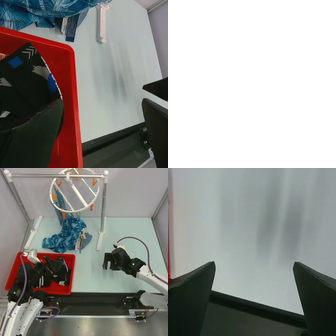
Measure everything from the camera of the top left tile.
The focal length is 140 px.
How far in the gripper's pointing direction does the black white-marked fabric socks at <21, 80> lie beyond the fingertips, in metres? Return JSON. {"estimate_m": 0.096}
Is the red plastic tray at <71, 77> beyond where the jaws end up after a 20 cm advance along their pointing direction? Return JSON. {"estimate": false}
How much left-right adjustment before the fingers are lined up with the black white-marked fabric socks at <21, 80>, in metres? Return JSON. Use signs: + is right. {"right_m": -0.160}
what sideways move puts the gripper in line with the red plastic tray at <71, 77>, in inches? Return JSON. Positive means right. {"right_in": -2.8}
